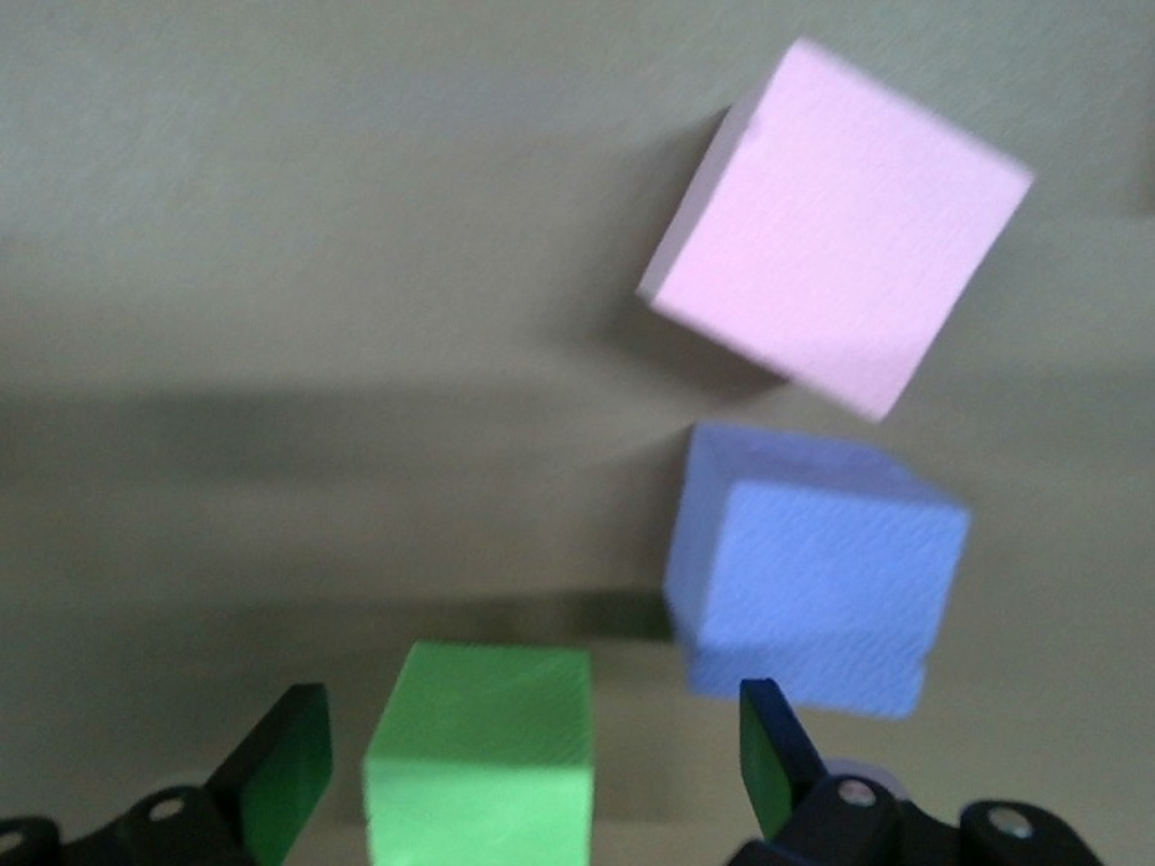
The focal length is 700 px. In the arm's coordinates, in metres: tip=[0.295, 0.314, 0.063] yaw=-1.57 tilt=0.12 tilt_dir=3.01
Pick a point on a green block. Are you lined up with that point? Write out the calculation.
Green block: at (479, 753)
Where the gripper would land: (550, 569)
Error right in the picture ≈ -0.015 m
Error up in the picture ≈ -0.022 m
Picture right, in the arm's axes = (cos(yaw), sin(yaw)) = (cos(-1.57), sin(-1.57)) = (0.001, -1.000)
Picture up, in the arm's axes = (-sin(yaw), cos(yaw)) = (1.000, 0.001)
Move = error right * picture right + error up * picture up = -0.015 * (0.001, -1.000) + (-0.022) * (1.000, 0.001) = (-0.022, 0.015) m
New position = tip + move = (0.295, 0.314) + (-0.022, 0.015) = (0.273, 0.329) m
Distance to move = sqrt((-0.022)^2 + 0.015^2) = 0.027 m
Lined up (within 0.02 m)? 0.027 >= 0.02, so no
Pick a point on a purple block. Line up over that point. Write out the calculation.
Purple block: at (814, 561)
Where the gripper would land: (550, 569)
Error right in the picture ≈ 0.067 m
Error up in the picture ≈ 0.027 m
Picture right, in the arm's axes = (cos(yaw), sin(yaw)) = (cos(-1.57), sin(-1.57)) = (0.001, -1.000)
Picture up, in the arm's axes = (-sin(yaw), cos(yaw)) = (1.000, 0.001)
Move = error right * picture right + error up * picture up = 0.067 * (0.001, -1.000) + 0.027 * (1.000, 0.001) = (0.027, -0.067) m
New position = tip + move = (0.295, 0.314) + (0.027, -0.067) = (0.322, 0.247) m
Distance to move = sqrt(0.027^2 + (-0.067)^2) = 0.072 m
Lined up before moving (within 0.02 m)? 0.072 >= 0.02, so no
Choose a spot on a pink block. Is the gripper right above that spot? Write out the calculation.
Pink block: at (832, 226)
Where the gripper would land: (550, 569)
Error right in the picture ≈ 0.064 m
Error up in the picture ≈ 0.104 m
Picture right, in the arm's axes = (cos(yaw), sin(yaw)) = (cos(-1.57), sin(-1.57)) = (0.001, -1.000)
Picture up, in the arm's axes = (-sin(yaw), cos(yaw)) = (1.000, 0.001)
Move = error right * picture right + error up * picture up = 0.064 * (0.001, -1.000) + 0.104 * (1.000, 0.001) = (0.104, -0.064) m
New position = tip + move = (0.295, 0.314) + (0.104, -0.064) = (0.399, 0.250) m
Distance to move = sqrt(0.104^2 + (-0.064)^2) = 0.122 m
Lined up (within 0.02 m)? 0.122 >= 0.02, so no
